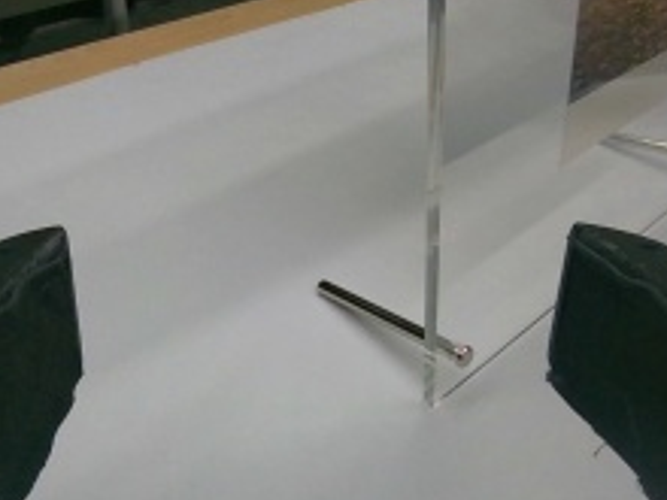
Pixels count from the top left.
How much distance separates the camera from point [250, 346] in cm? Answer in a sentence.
The camera is 23.9 centimeters from point [250, 346].
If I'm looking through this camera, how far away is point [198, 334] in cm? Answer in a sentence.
The depth is 24.1 centimeters.
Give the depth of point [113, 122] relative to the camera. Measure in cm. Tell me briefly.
Close to 36.8 centimeters.
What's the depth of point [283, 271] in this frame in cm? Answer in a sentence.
It's 27.6 centimeters away.
